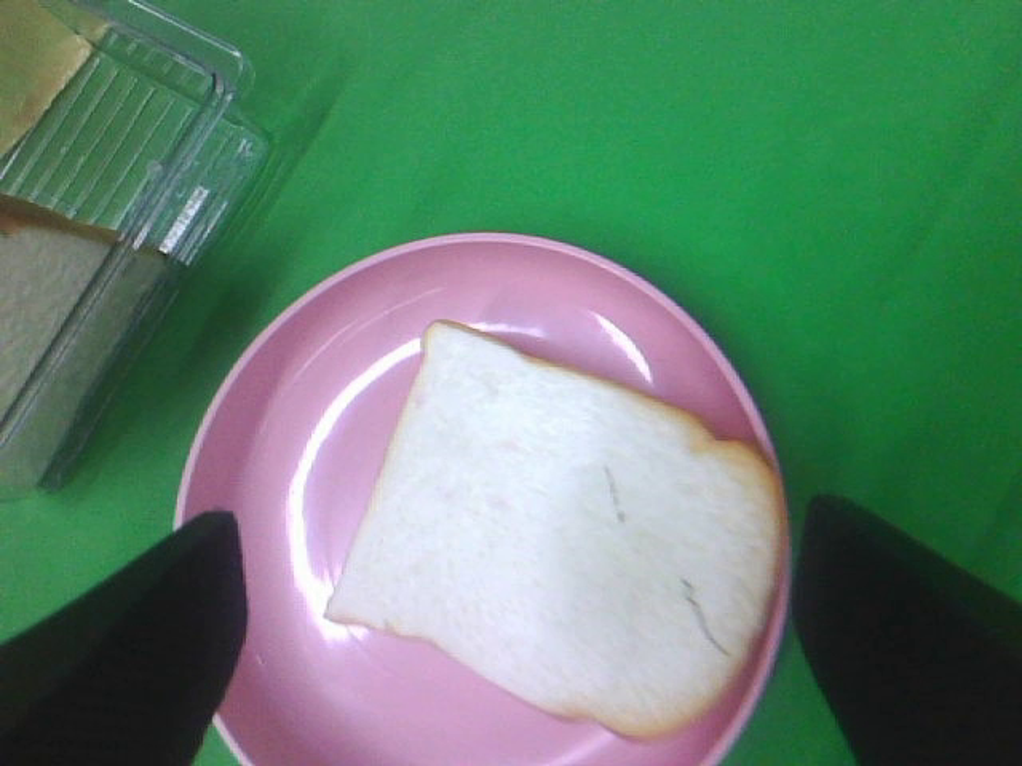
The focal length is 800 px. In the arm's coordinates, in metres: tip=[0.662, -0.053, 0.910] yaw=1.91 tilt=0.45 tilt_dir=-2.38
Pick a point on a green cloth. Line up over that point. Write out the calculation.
Green cloth: at (804, 163)
Going straight down, the gripper lands at: (585, 471)
Gap right in the picture ~ 0.077 m
Gap up in the picture ~ 0.110 m
Picture right, in the arm's axes = (cos(yaw), sin(yaw)) = (cos(1.91), sin(1.91)) = (-0.333, 0.943)
Picture up, in the arm's axes = (-sin(yaw), cos(yaw)) = (-0.943, -0.333)
Move = gap right * picture right + gap up * picture up = 0.077 * (-0.333, 0.943) + 0.110 * (-0.943, -0.333) = (-0.129, 0.036) m
Target = tip + move = (0.662, -0.053) + (-0.129, 0.036) = (0.533, -0.017) m
Length of the move = sqrt((-0.129)**2 + 0.036**2) = 0.134 m
Lined up already (within 0.02 m)? 0.134 >= 0.02, so no
